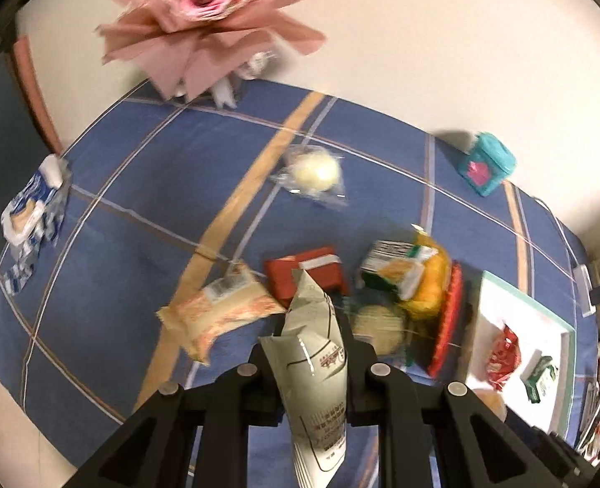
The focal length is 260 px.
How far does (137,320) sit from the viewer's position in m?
0.214

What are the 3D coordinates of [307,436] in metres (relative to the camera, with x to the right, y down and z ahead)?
(0.002, 0.058, 0.061)

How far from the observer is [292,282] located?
23.0cm

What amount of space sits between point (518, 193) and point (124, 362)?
72.0 cm

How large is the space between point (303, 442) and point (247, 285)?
0.160 metres

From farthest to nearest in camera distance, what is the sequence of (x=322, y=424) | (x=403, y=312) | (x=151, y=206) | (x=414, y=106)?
(x=414, y=106)
(x=151, y=206)
(x=403, y=312)
(x=322, y=424)

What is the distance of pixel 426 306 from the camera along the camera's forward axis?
0.219 m

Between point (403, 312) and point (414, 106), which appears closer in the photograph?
point (403, 312)

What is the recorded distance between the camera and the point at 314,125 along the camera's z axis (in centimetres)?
37.9

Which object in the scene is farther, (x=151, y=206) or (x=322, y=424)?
(x=151, y=206)

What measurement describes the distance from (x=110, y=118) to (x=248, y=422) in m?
0.563

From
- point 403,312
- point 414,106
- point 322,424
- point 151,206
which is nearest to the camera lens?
point 322,424

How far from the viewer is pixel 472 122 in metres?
0.362

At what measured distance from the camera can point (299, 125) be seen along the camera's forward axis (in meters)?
0.374

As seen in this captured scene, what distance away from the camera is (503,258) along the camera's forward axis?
305 millimetres

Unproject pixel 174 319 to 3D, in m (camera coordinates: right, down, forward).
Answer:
(-0.107, 0.063, 0.192)

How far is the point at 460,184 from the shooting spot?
1.198ft

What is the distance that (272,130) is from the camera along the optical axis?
0.362 meters

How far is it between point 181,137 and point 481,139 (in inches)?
18.76

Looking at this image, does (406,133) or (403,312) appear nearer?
(403,312)

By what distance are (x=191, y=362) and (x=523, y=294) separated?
417 mm

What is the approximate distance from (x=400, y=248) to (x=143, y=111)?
1.612 ft

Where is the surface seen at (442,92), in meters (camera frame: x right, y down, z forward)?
(0.250, -0.276, 0.346)
